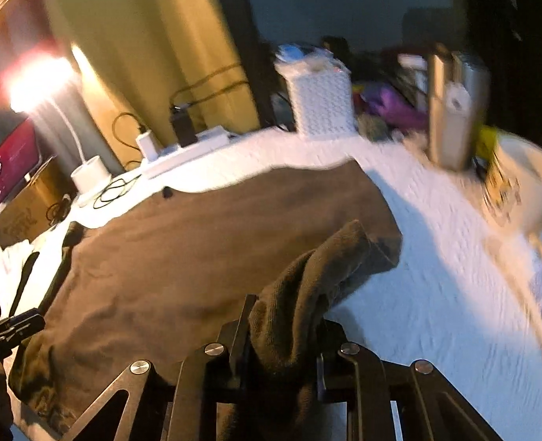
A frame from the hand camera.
Input: Say how far the point at (229, 248) is from the point at (178, 215). Answer in millimetres.
Output: 110 millimeters
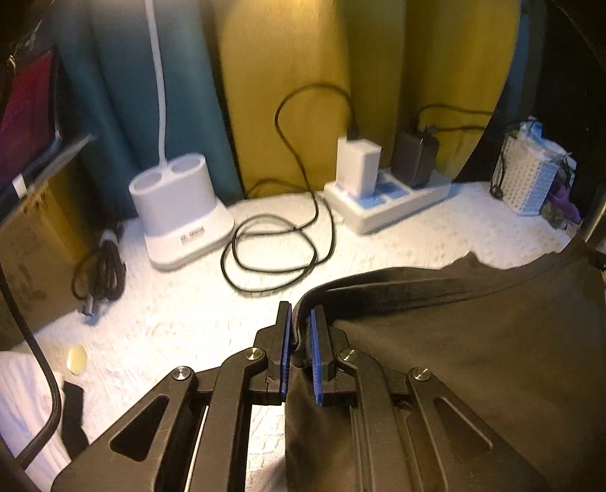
Input: Say how far the point at (396, 128) is from the point at (295, 156). Answer in millimetres.
Output: 135 millimeters
